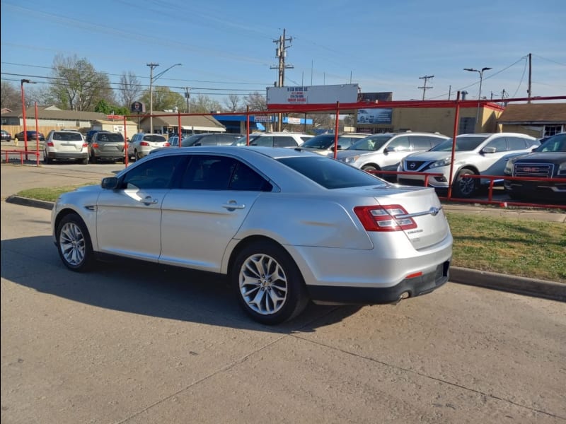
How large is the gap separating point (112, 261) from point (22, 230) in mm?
4155

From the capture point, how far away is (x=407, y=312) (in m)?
5.05

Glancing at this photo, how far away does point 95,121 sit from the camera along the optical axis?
74000 millimetres

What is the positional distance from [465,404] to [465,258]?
346 centimetres

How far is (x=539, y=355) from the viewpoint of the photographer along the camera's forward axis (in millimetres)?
4105

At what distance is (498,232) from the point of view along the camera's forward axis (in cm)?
801

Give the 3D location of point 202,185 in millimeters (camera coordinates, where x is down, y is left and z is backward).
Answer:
(-280, 847, -5242)

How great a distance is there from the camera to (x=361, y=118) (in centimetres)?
4653

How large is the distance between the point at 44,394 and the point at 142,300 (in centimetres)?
195

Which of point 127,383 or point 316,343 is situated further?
point 316,343

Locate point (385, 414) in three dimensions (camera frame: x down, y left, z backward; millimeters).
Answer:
(1314, -667, -3223)

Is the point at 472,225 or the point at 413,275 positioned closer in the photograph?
the point at 413,275

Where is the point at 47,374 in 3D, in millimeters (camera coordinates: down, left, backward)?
(1202, 1742, -3682)

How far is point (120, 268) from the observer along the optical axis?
6629 millimetres

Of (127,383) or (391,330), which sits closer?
(127,383)

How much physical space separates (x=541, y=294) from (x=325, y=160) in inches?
114

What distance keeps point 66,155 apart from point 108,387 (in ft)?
77.9

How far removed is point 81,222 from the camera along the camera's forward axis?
20.3 feet

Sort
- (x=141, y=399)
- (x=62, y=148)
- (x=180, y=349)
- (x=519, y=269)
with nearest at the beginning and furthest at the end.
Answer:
(x=141, y=399), (x=180, y=349), (x=519, y=269), (x=62, y=148)

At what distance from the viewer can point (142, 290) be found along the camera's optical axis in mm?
5707

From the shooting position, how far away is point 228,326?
4.63 meters

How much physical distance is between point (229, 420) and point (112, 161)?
1074 inches

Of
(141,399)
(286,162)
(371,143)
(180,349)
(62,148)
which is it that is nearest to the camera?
(141,399)
